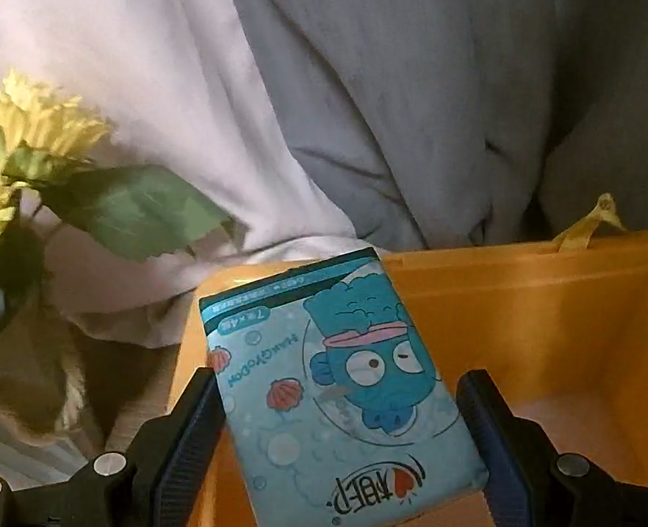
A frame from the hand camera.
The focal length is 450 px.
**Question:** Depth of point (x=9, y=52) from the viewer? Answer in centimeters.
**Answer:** ~22.1 cm

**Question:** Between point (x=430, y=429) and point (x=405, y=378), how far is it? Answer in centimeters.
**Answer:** ~1.3 cm

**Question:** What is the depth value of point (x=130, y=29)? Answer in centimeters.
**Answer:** ~21.3 cm

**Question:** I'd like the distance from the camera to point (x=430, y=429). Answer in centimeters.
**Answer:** ~8.6 cm

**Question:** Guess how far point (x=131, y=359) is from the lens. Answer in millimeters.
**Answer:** ~374 mm

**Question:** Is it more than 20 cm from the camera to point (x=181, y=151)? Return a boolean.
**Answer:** true

